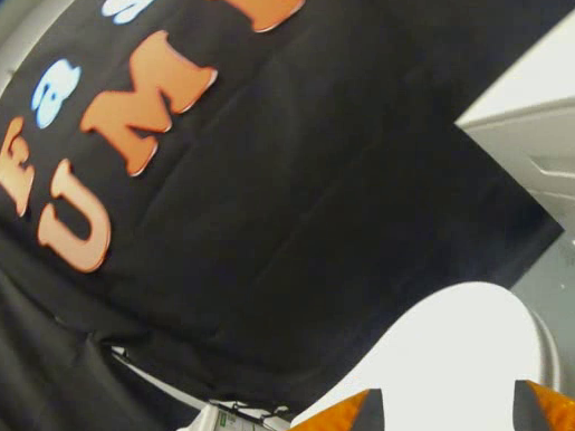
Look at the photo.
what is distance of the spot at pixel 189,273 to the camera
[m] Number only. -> 1.142
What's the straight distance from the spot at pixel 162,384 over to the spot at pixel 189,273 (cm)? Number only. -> 55.1
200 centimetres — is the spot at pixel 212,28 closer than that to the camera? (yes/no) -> yes
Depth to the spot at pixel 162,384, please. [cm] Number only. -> 123.1
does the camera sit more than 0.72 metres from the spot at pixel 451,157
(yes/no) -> yes
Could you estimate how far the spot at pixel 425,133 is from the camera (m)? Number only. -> 0.963
